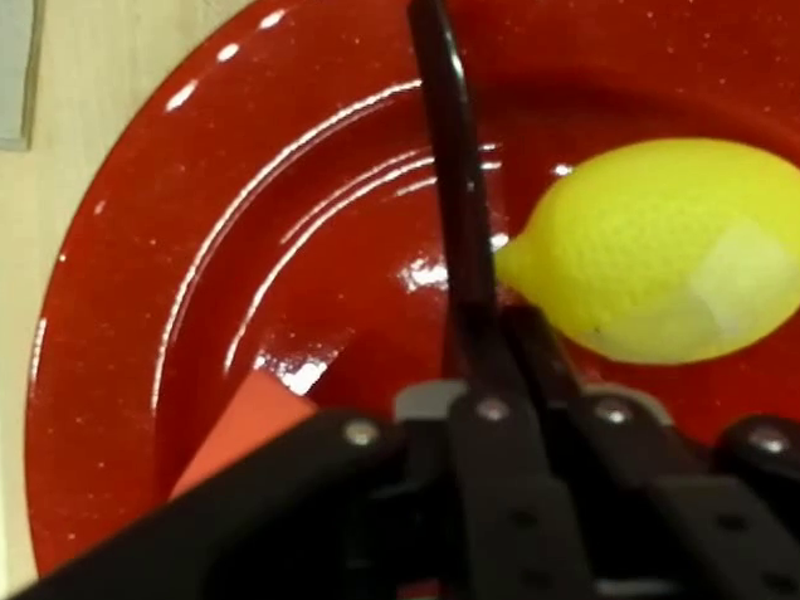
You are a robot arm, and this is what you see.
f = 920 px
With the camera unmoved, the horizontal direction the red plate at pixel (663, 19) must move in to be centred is left.
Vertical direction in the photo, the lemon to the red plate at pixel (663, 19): up.
